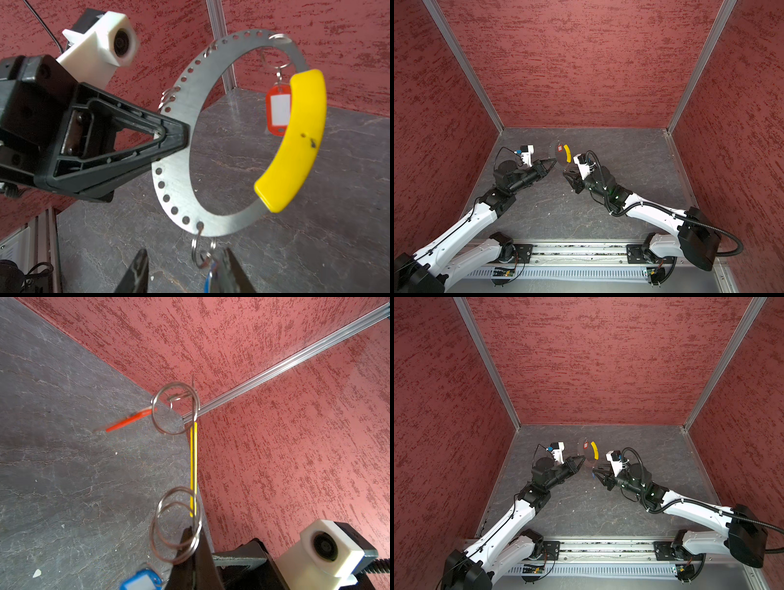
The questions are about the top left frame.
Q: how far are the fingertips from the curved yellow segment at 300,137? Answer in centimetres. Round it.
Approximately 9 centimetres.

